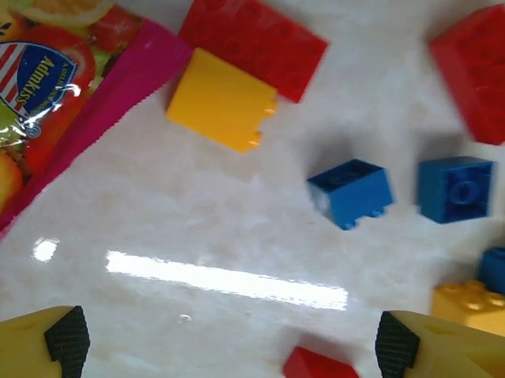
Q1. To avoid crossing, the arm entering from the image's left edge should take which object, the long red lego at [230, 24] or the small blue lego at [348, 192]?
A1. the long red lego

Q2. To approach the small blue lego at [348, 192] from the side facing the long red lego at [230, 24], do I come in from the left or right, in the camera view?
A2. left

